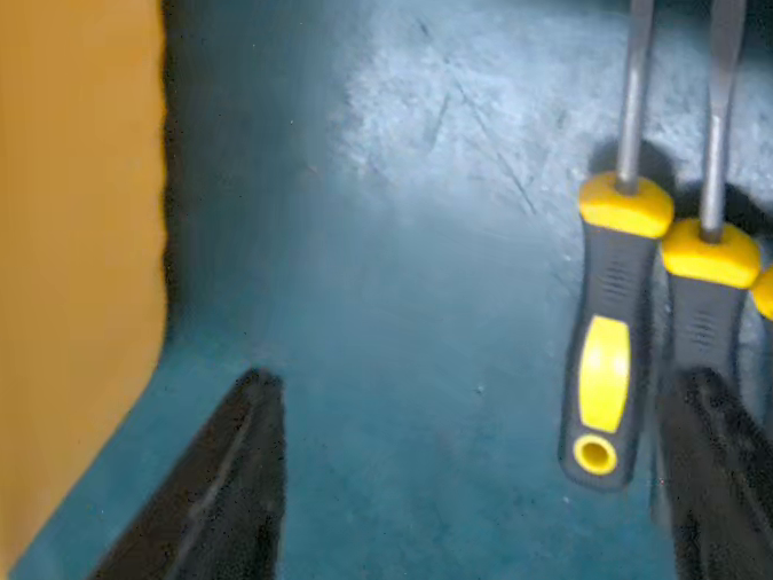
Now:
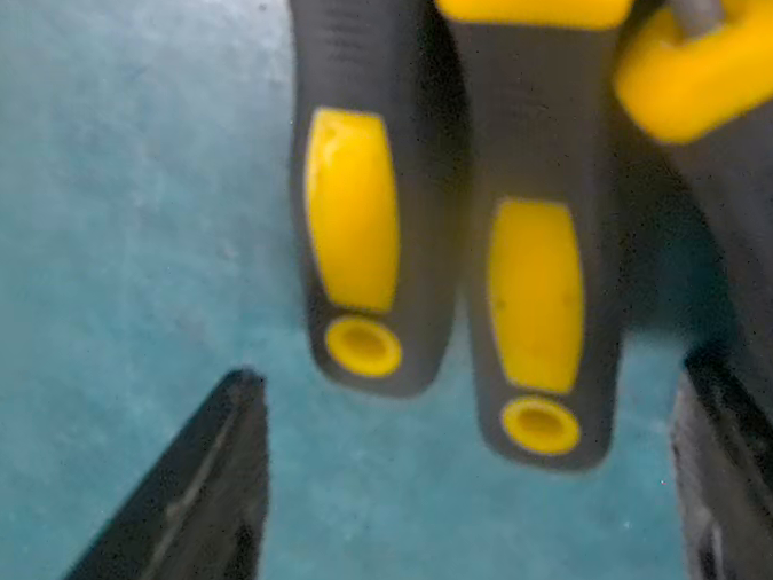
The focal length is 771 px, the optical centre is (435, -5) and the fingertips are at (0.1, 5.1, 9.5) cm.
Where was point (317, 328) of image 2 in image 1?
[569, 442]
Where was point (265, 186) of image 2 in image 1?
[516, 349]
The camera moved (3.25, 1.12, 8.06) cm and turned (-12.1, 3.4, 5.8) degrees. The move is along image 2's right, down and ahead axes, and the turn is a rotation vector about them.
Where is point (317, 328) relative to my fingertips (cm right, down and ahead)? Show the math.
Match in image 1: (569, 442)
Lens distortion: small
Without the rotation = (569, 442) rotated by (12.1, -3.4, -5.8) degrees = (545, 231)
Disparity in x = 545 − 317 = 228 px
Pixels from centre = 545 − 435 = 110 px
Depth = (focal length × move right − pixels from centre × move ahead) / disparity = (771 × 3.25 − 110 × 8.06) / 228 = (2505.75 − 886.6) / 228 = 1619.15 / 228 = 7.1 cm
Right of the camera ≈ -1.1 cm
Down from the camera ≈ 2.9 cm
From the fingertips = (right, down, depth) − fingertips = (-1.1, 2.9, 7.1) − (0.1, 5.1, 9.5) = (-1.2, -2.2, -2.4) cm
If I closed now, would that point be between the fingertips? no
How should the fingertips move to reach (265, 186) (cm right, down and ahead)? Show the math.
Match in image 1: (516, 349)
Lens distortion: small
Without the rotation = (516, 349) rotated by (12.1, -3.4, -5.8) degrees = (491, 159)
Disparity in x = 491 − 265 = 226 px
Pixels from centre = 491 − 435 = 56 px
Depth = (focal length × move right − pixels from centre × move ahead) / disparity = (771 × 3.25 − 56 × 8.06) / 226 = (2505.75 − 451.36) / 226 = 2054.39 / 226 = 9.1 cm
Right of the camera ≈ -2.0 cm
Down from the camera ≈ 2.1 cm
From the fingertips = (right, down, depth) − fingertips = (-2.0, 2.1, 9.1) − (0.1, 5.1, 9.5) = (-2.1, -3.0, -0.4) cm
If I closed now, would that point be between the fingertips? no
